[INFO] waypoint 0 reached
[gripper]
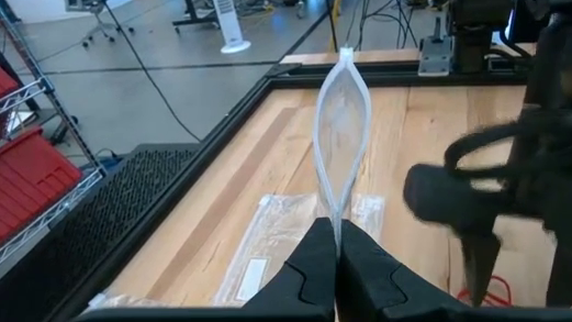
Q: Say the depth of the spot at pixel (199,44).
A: 4.046 meters
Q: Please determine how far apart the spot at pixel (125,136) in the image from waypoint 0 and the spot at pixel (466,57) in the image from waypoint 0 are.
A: 2.402 meters
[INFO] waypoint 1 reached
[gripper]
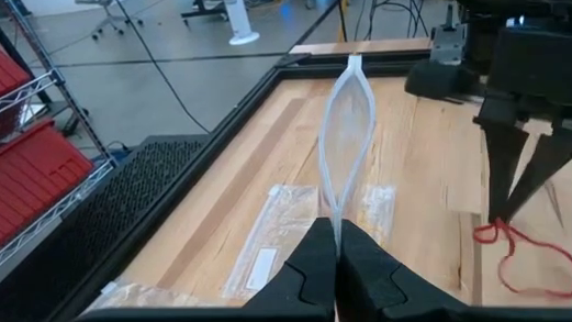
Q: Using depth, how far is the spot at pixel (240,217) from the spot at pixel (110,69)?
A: 3.924 meters
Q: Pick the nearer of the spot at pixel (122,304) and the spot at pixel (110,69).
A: the spot at pixel (122,304)
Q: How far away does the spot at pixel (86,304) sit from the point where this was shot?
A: 0.359 meters
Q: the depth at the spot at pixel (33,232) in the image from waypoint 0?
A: 1.116 meters
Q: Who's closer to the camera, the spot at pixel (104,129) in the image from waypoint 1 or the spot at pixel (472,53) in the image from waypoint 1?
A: the spot at pixel (472,53) in the image from waypoint 1
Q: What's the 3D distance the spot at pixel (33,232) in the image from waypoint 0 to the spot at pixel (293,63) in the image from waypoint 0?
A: 0.966 meters
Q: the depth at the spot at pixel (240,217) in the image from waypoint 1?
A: 0.429 meters
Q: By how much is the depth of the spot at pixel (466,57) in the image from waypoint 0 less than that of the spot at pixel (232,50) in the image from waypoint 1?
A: 2.894 meters
